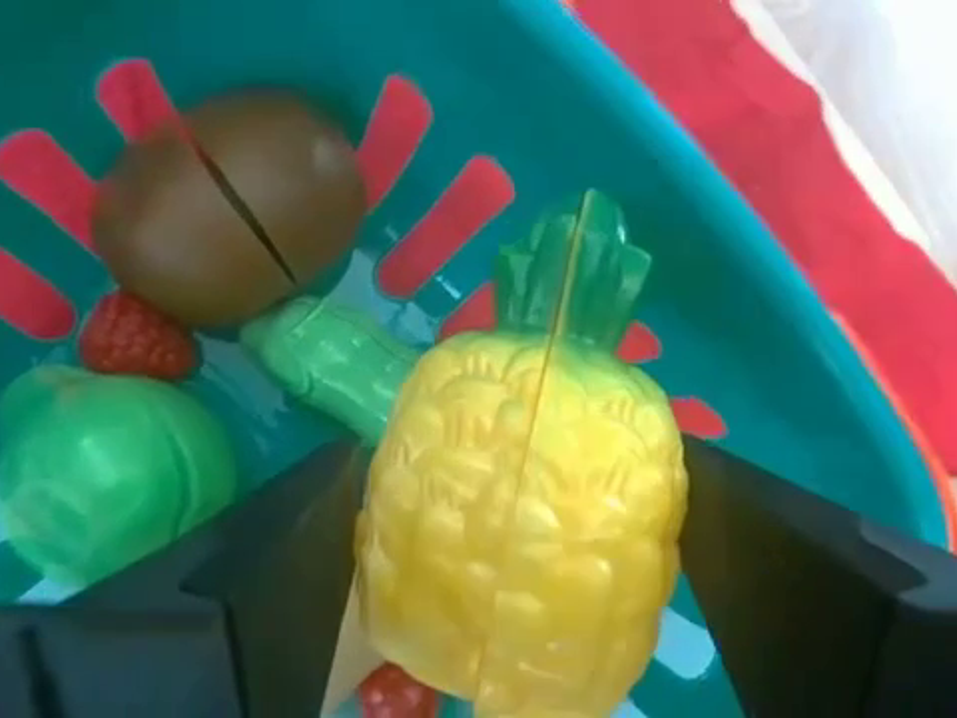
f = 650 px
If a wiper moved rightward across the whole photo, which would it pass later, the yellow toy pineapple or the red strawberry at (136,342)?
Answer:
the yellow toy pineapple
False or true: from the camera, it is false that the red strawberry at (136,342) is right of the yellow toy pineapple?
Answer:
true
With y growing downward, would a filter keeping objects whose y is smaller than the y of the red strawberry at (136,342) keep the yellow toy pineapple?
Answer:
no
